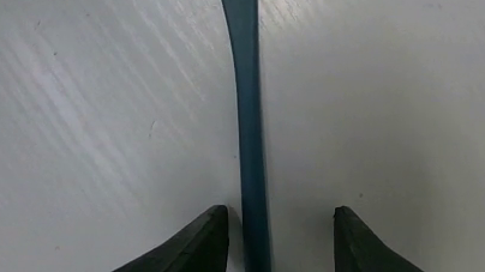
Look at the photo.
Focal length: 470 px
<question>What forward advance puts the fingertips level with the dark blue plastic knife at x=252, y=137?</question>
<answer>Approx. 1.6 centimetres.</answer>
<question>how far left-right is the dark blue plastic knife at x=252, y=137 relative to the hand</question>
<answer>Left by 0.8 centimetres.</answer>
